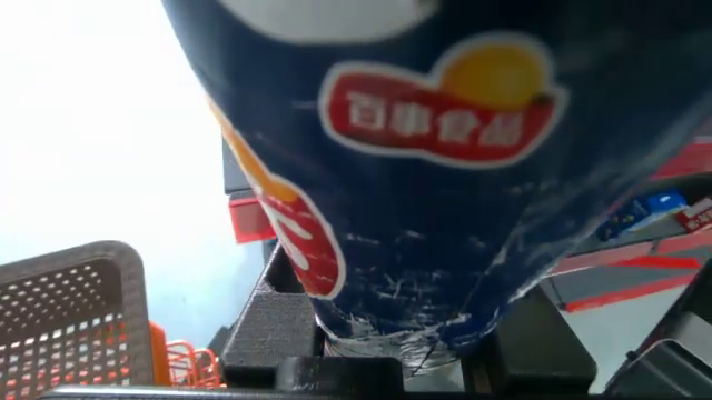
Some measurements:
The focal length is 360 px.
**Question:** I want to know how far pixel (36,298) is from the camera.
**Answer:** Roughly 303 mm.

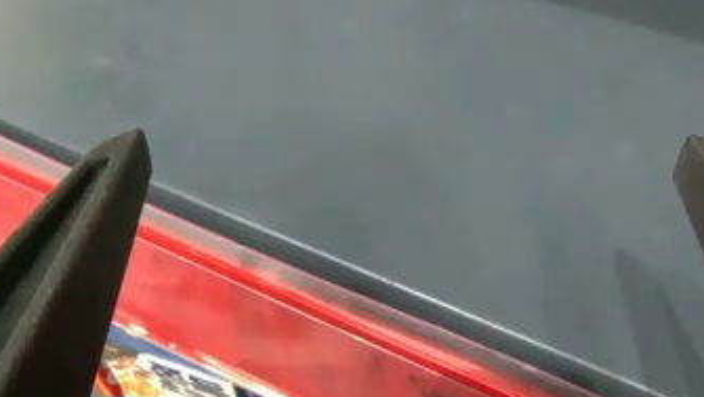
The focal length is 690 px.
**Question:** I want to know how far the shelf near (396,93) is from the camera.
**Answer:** Roughly 226 mm.

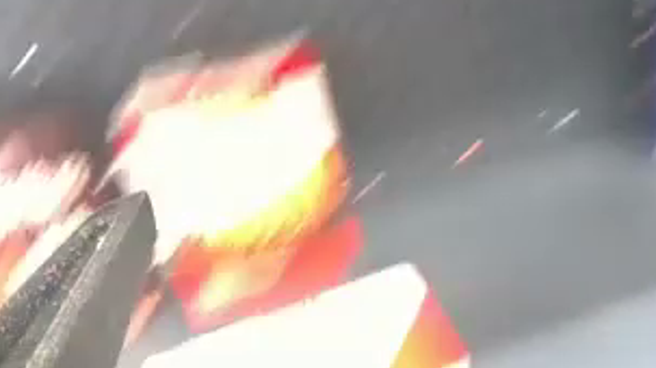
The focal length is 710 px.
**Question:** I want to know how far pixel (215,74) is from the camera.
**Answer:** Roughly 422 mm.

